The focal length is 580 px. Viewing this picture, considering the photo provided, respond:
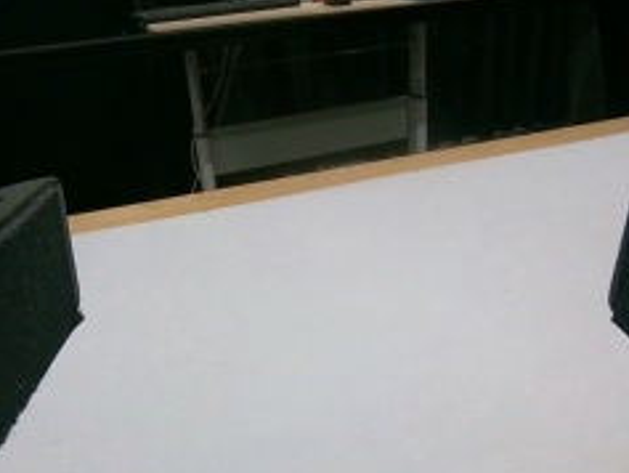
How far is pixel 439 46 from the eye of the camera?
260.4 centimetres

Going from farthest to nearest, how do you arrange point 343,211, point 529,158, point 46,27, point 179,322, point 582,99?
point 582,99 > point 46,27 > point 529,158 > point 343,211 > point 179,322

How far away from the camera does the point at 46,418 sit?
283 millimetres

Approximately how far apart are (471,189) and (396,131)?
1.732 meters

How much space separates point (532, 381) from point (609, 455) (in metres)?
0.051

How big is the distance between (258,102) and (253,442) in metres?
2.203

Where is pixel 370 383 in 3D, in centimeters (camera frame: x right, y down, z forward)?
(2.8, 7.4, 29.1)

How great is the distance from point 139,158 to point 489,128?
65.62 inches

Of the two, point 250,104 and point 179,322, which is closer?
point 179,322

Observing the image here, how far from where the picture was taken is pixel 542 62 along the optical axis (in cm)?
275.2

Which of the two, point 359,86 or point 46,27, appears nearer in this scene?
point 46,27

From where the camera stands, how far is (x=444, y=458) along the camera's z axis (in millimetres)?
244

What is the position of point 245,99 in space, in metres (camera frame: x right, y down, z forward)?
(-0.283, -0.557, 2.336)

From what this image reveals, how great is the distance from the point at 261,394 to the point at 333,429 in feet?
0.143

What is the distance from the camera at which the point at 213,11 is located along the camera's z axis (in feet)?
5.181

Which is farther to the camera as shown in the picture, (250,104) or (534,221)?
(250,104)

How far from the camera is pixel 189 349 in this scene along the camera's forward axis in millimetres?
328

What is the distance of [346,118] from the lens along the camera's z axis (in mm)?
2113

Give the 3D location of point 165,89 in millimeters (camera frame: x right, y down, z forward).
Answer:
(-559, -553, 2140)

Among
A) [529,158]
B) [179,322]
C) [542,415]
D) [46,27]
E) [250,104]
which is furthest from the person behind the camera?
[250,104]

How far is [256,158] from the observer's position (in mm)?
2062

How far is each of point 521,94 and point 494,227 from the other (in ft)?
8.524

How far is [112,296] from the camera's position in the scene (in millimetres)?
389
